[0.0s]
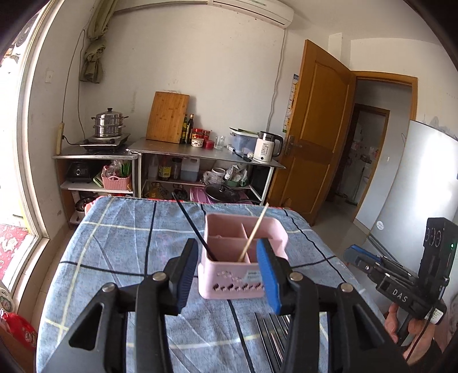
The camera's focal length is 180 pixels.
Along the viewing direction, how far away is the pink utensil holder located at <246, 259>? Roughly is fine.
about 30 cm
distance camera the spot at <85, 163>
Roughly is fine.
about 104 cm
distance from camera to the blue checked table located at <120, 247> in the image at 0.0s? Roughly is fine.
about 36 cm
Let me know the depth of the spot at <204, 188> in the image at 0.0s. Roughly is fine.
about 148 cm
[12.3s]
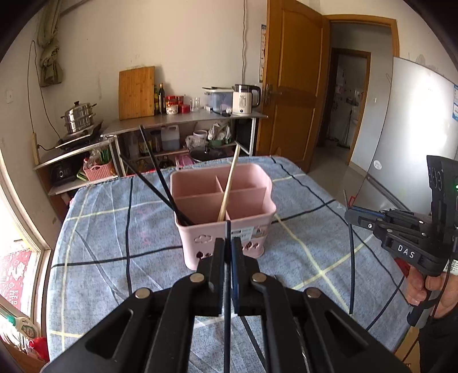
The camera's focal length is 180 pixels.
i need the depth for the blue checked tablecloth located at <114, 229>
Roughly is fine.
about 34 cm
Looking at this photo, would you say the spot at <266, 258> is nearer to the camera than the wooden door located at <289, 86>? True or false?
true
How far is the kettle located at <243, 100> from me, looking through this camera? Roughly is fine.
about 112 cm
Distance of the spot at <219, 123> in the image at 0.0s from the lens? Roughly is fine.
about 154 cm
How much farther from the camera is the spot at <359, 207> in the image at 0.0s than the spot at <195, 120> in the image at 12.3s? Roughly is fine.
128 cm
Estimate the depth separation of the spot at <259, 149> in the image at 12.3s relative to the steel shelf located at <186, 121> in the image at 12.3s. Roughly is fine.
about 48 cm
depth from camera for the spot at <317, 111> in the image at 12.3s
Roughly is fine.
about 152 cm
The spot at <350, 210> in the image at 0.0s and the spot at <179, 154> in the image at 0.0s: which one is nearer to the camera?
the spot at <179, 154> in the image at 0.0s
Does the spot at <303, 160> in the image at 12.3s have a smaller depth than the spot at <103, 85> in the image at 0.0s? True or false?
false
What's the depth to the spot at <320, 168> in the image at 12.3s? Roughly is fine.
about 221 cm
